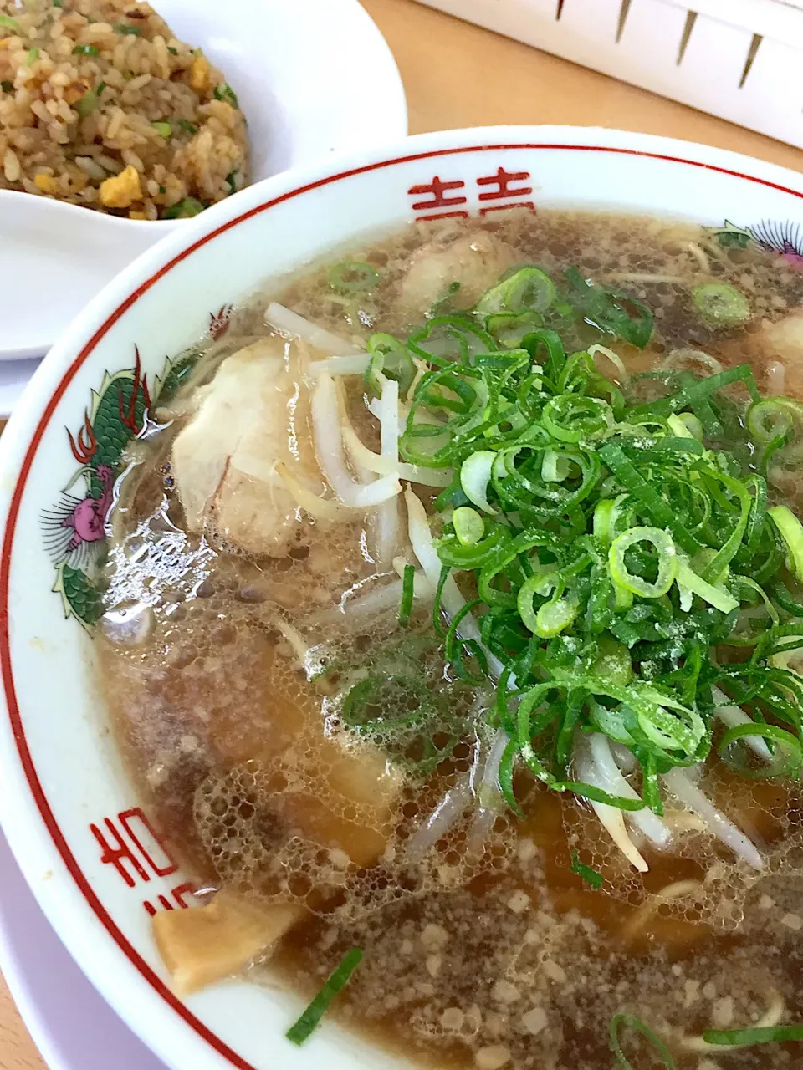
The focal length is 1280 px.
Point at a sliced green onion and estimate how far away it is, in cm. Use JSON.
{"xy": [324, 997], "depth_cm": 24.0}
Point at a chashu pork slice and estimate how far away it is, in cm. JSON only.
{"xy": [244, 453], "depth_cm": 28.9}
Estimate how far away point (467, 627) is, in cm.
27.1
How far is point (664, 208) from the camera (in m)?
0.335
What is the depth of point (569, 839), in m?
0.262
